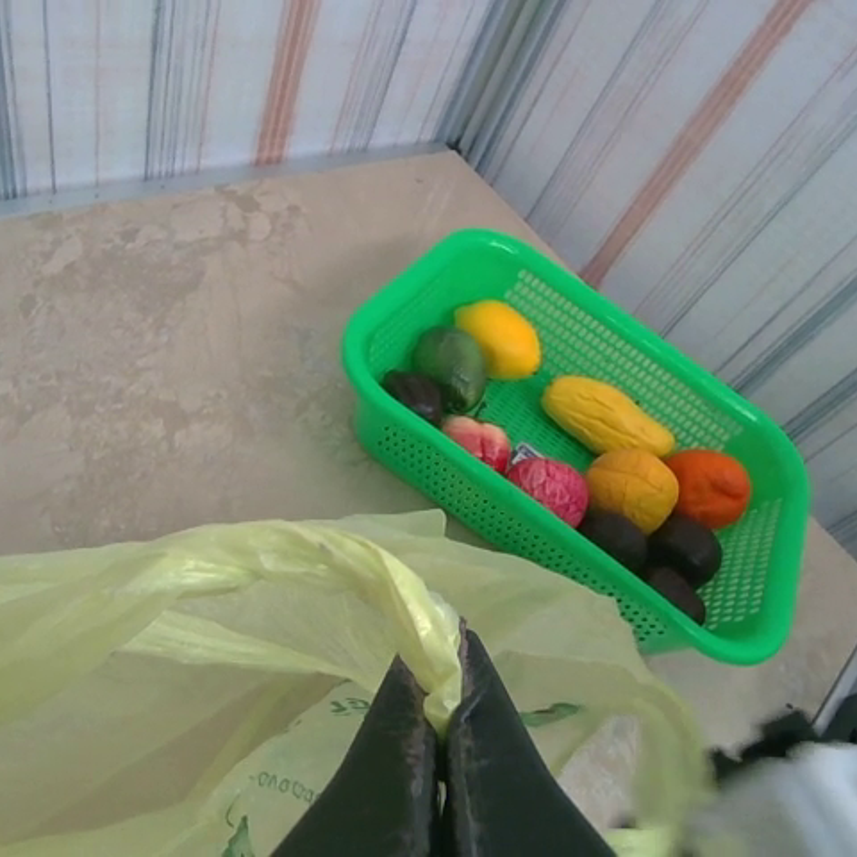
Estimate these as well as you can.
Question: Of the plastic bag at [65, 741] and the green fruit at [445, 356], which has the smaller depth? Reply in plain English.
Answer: the plastic bag

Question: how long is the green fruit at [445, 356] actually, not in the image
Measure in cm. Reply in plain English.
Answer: Around 7.3 cm, longest side.

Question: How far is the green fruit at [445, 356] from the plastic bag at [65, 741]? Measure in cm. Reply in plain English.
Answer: Around 37.0 cm.

